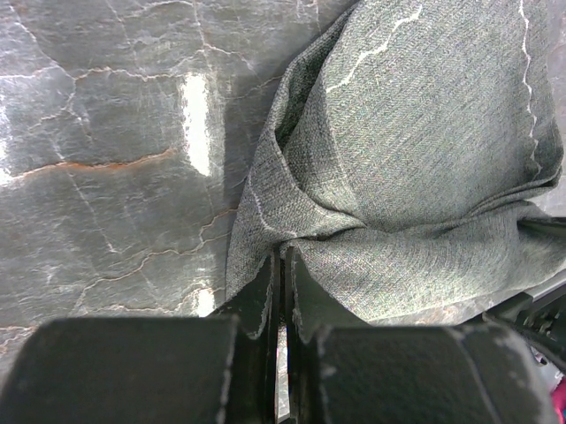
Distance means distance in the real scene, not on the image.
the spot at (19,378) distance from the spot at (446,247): 20.3 centimeters.
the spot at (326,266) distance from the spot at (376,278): 3.0 centimeters.
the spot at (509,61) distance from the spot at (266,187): 17.2 centimeters.
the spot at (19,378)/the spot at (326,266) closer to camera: The spot at (19,378).
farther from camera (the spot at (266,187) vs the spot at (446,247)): The spot at (446,247).
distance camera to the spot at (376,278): 17.7 centimeters.
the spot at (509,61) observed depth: 20.2 centimeters.
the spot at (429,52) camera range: 16.8 centimeters.
